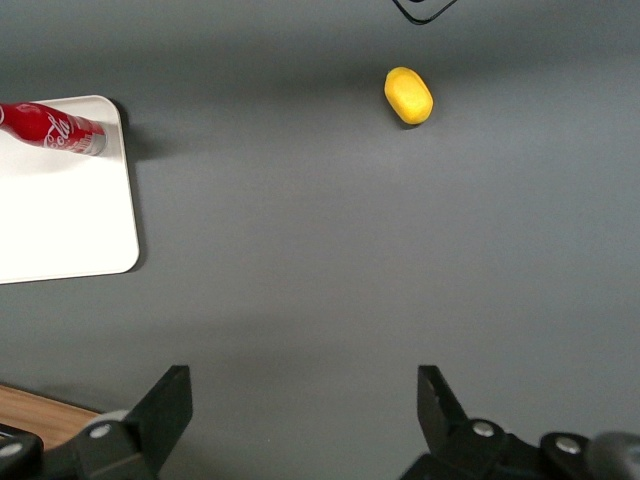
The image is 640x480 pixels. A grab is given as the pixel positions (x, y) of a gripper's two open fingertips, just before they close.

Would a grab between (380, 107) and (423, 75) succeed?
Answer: Yes

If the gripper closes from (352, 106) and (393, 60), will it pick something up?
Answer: No

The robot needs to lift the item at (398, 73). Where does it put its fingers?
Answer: [[384, 111], [428, 85]]

